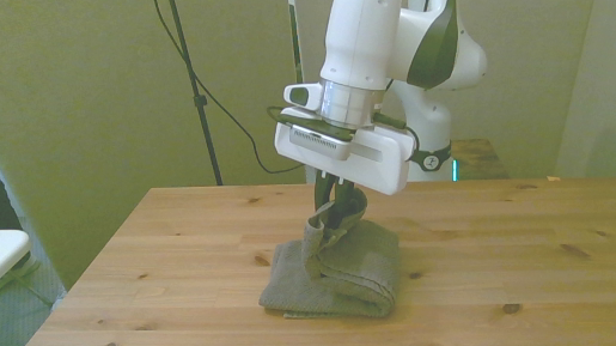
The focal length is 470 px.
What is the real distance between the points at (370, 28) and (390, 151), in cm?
14.7
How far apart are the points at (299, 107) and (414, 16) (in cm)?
19.5
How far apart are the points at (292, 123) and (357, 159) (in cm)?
11.1
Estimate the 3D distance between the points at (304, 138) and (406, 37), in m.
0.19
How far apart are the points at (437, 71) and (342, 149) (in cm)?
16.6
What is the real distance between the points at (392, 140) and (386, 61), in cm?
9.6
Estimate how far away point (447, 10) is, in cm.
65.0
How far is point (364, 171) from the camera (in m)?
0.62
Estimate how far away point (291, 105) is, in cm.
63.6
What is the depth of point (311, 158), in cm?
65.4
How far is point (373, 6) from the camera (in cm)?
53.5
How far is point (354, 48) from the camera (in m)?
0.55
